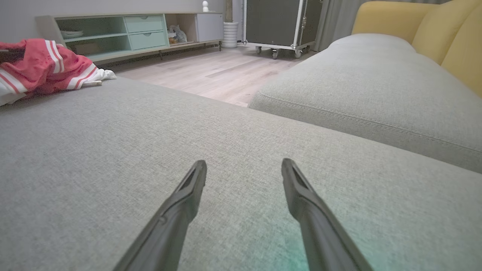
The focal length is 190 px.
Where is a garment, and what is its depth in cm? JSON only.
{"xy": [45, 67], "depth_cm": 26.1}
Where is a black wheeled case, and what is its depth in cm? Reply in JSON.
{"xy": [278, 22], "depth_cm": 216.6}
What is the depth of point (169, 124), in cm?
21.3
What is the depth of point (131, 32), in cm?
174.1
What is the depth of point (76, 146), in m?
0.173
